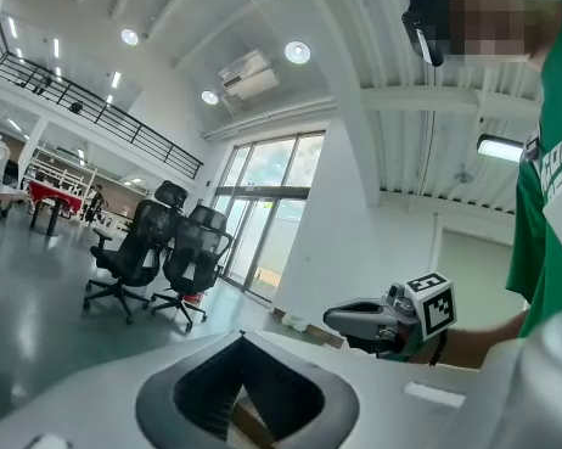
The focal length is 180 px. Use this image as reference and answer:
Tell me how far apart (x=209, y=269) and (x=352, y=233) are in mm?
2451

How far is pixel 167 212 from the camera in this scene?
4.186ft

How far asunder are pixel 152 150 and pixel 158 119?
3.615 feet

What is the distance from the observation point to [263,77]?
408.7 cm

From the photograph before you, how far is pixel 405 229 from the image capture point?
273.3cm

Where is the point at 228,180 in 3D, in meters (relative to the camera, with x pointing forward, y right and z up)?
(5.908, -1.730, 1.498)

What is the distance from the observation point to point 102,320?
84.6 centimetres

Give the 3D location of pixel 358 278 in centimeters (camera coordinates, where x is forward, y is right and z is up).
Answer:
(283.0, 124.8, -82.4)

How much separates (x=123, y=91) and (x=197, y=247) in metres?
6.387

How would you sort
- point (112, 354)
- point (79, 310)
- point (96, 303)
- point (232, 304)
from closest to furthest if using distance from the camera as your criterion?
point (112, 354), point (79, 310), point (96, 303), point (232, 304)

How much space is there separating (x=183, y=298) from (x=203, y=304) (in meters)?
0.657

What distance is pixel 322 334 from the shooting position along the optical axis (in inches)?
105.97

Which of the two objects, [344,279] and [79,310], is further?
[344,279]

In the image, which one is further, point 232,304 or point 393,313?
point 232,304

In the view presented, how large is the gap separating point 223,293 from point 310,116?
15.547 feet

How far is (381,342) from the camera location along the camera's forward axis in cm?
24.1

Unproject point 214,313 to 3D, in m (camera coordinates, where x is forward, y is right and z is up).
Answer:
(2.129, -0.843, -1.178)

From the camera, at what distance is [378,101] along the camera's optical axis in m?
1.418

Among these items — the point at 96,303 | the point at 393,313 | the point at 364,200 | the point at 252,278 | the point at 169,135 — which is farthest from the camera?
the point at 169,135

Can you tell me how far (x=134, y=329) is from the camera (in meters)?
0.989

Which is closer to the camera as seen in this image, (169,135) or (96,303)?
(96,303)

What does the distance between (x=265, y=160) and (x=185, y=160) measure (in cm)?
304.0

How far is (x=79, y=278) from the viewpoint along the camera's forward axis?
1.133 meters
